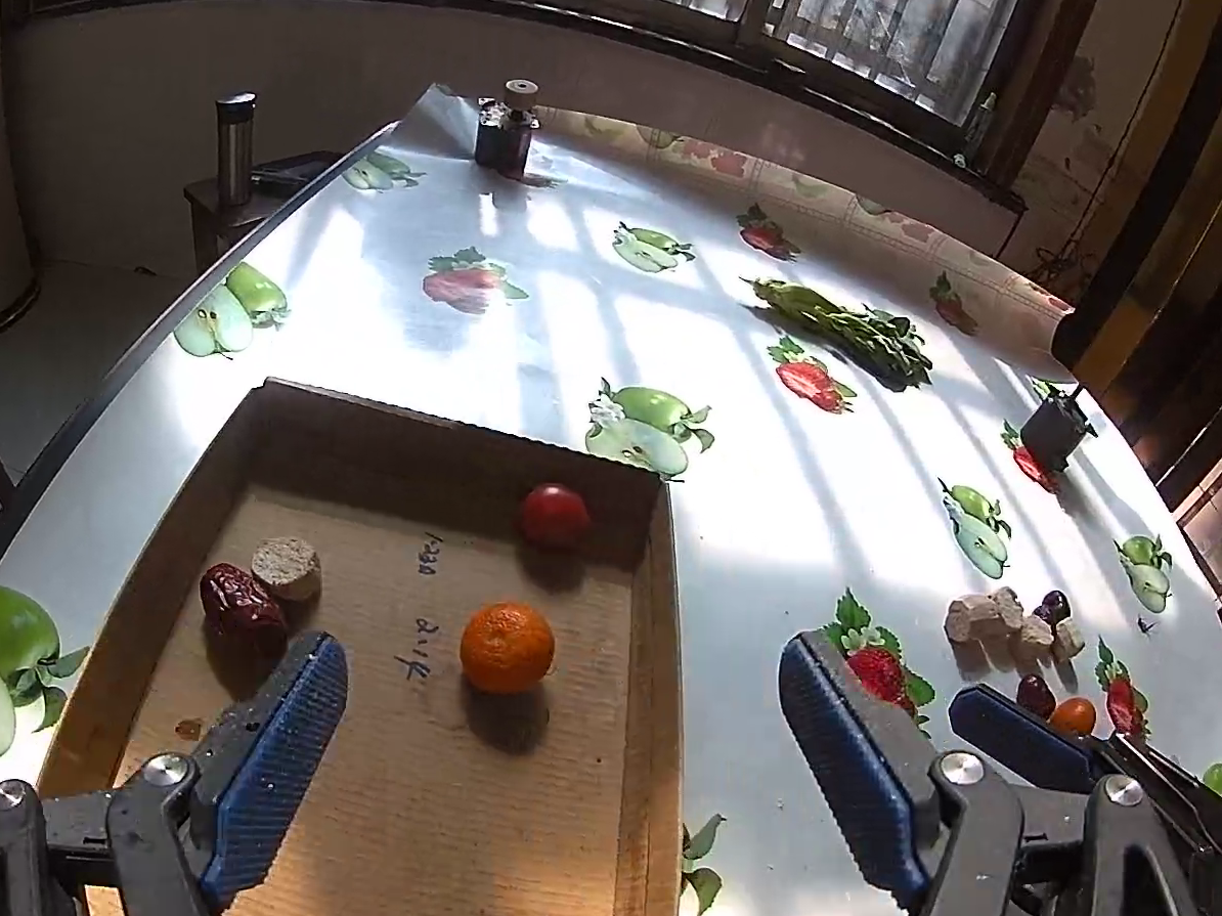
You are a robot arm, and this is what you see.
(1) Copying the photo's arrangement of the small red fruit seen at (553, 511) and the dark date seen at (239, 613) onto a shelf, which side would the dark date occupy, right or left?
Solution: left
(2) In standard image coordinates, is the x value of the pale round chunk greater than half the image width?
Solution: no
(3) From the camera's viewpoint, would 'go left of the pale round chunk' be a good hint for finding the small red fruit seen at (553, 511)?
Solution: no
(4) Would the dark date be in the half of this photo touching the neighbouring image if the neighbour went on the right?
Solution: no
